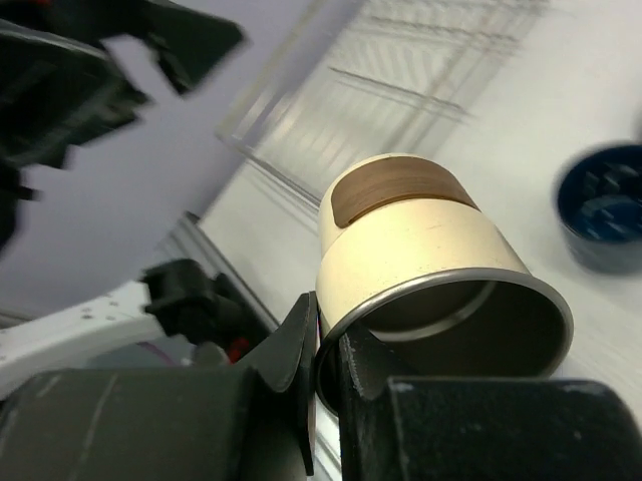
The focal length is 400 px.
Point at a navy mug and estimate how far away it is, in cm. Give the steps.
Location: (598, 202)
Opposite edges: (598, 150), (598, 271)
Apparent span = 271 - 150 = 121 px
Physical span ≈ 10.2 cm
Distance from the camera = focal length · physical span / apparent span = 400 · 10.2 / 121 = 33.7 cm
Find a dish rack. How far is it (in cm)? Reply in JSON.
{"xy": [402, 75], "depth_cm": 59.6}
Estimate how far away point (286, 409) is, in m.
0.047
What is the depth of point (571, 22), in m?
0.474
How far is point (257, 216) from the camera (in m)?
0.650
